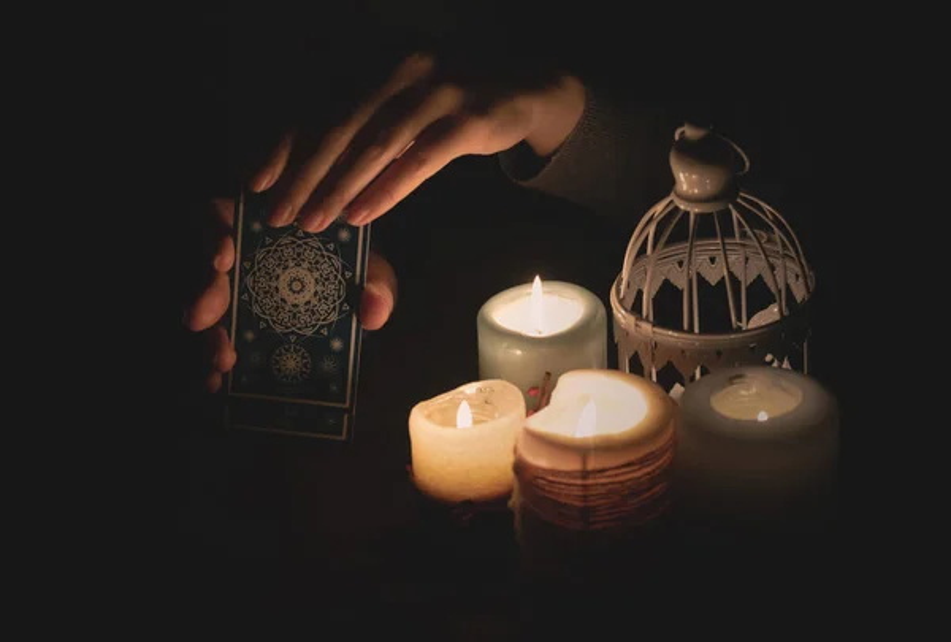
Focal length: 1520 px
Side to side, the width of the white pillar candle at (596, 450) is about 0.070 m.
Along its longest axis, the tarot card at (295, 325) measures 0.116 m.
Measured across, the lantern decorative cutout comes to 0.131 m.
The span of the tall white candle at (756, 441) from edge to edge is 0.076 m.
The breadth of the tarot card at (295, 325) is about 0.072 m.
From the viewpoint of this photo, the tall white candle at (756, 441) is 0.685 m away.
